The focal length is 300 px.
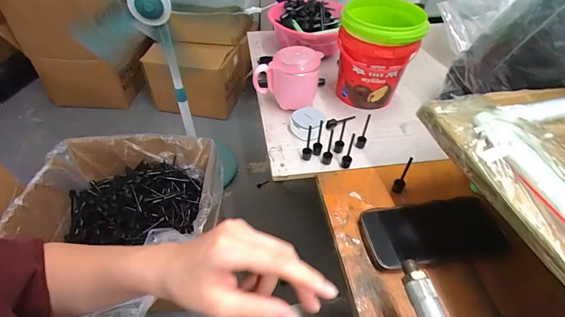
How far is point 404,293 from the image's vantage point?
327 millimetres

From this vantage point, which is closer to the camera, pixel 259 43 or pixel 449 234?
pixel 449 234

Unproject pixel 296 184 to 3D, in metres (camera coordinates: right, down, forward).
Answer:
(0.059, 0.110, 1.281)

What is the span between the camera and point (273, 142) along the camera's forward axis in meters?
0.499

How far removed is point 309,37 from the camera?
2.038 feet

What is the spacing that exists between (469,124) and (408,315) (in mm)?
208

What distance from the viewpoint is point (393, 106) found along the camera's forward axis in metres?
0.569

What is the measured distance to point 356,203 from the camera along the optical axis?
0.410 m

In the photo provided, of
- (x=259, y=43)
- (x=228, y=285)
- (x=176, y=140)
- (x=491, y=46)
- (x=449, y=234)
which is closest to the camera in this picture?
(x=228, y=285)

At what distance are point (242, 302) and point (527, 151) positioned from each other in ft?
0.904

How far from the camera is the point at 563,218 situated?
231mm

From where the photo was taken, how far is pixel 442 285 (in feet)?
1.095

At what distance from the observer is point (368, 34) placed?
1.499 ft

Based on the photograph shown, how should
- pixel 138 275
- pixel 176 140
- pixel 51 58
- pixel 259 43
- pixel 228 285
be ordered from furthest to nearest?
pixel 51 58 > pixel 176 140 > pixel 259 43 > pixel 138 275 > pixel 228 285

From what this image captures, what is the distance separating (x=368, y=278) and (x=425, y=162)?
21.7cm

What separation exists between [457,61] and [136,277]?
0.567 metres

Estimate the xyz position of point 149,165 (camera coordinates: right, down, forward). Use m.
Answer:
(-0.413, 0.021, 0.945)

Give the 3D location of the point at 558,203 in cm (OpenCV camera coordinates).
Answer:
(21.7, 3.5, 23.8)

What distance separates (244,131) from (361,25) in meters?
1.254

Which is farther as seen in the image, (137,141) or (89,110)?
(89,110)

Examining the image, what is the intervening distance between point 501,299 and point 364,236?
15.2cm

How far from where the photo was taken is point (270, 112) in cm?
55.6

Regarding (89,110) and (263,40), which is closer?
(263,40)
